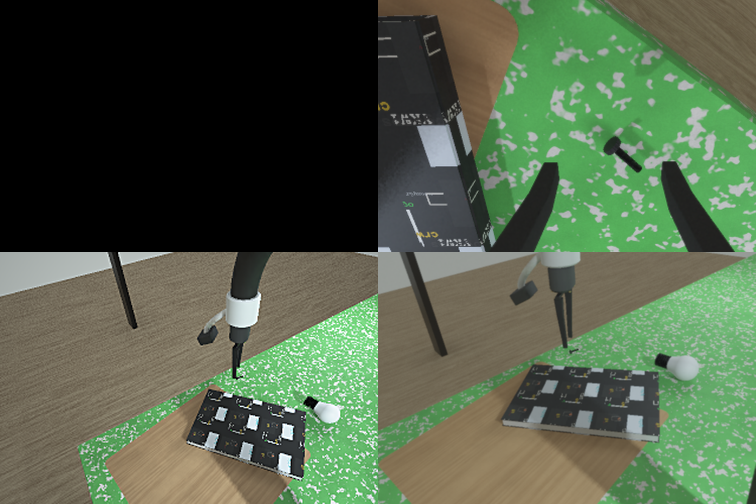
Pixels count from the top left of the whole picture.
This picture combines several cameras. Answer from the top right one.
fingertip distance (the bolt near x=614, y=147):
0.020 meters
